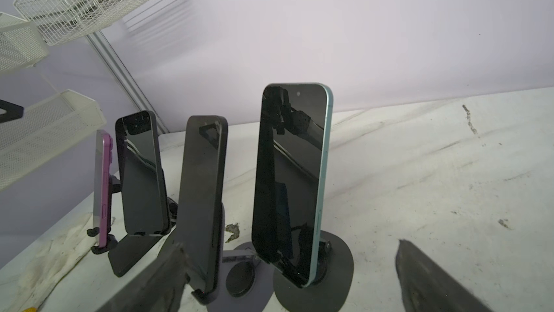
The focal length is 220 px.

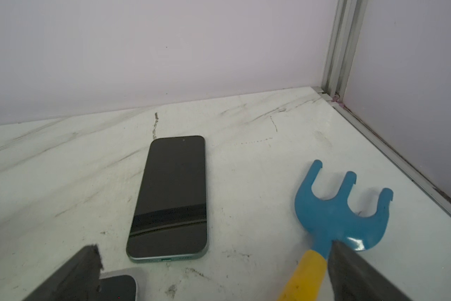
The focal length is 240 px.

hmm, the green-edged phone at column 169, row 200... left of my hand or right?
Left

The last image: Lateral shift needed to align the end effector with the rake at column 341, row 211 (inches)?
Right by 4.4 inches

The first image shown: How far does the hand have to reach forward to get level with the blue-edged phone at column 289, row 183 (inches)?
Roughly 3.1 inches

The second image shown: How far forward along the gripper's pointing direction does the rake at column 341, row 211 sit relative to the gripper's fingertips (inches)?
Roughly 3.5 inches

